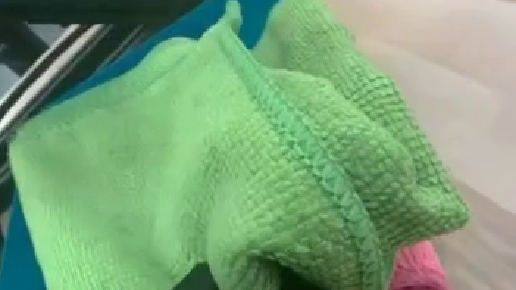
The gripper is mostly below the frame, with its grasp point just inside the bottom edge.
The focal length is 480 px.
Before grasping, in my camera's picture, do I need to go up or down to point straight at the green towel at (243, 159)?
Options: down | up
up
